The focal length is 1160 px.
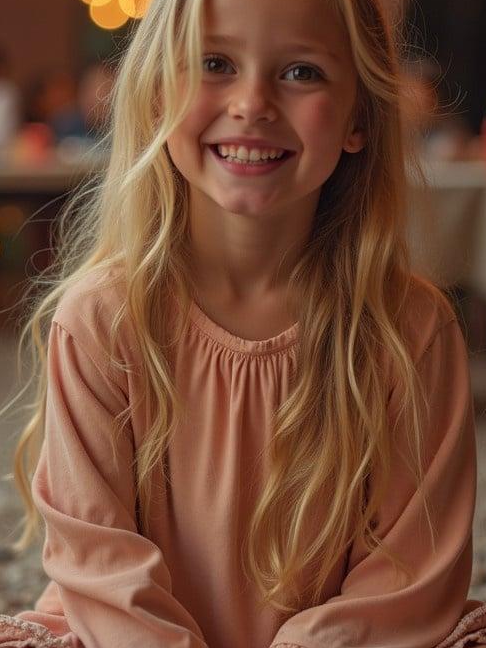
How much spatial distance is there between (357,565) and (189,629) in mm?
198

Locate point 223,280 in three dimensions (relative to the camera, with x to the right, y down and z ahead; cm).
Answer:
(-2, -5, 133)

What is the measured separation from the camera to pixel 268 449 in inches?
49.1

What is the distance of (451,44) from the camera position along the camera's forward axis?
7.56 metres

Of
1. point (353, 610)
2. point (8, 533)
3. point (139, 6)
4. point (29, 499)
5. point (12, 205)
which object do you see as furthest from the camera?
point (139, 6)

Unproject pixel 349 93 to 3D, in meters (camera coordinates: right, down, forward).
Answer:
(0.12, -0.25, 1.26)

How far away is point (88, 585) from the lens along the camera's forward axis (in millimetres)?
1152

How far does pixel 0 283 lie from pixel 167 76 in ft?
16.4

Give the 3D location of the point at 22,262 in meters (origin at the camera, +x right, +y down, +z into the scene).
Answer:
(-1.31, -0.36, 6.84)

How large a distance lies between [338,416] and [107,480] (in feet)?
0.84

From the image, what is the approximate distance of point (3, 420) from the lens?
334 cm

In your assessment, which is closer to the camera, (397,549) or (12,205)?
(397,549)

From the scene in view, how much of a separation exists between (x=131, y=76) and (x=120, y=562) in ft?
1.80

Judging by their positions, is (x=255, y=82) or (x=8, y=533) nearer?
(x=255, y=82)

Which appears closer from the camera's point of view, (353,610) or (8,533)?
(353,610)

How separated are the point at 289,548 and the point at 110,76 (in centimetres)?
449

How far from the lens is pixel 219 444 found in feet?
4.14

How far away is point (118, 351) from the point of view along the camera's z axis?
1.26 metres

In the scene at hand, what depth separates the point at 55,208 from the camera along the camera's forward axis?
4850 millimetres

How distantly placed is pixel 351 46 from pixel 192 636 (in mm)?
633

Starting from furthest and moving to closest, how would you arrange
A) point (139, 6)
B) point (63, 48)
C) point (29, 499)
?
point (63, 48) → point (139, 6) → point (29, 499)

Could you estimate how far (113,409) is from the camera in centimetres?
125

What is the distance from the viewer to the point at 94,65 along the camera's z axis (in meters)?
8.28
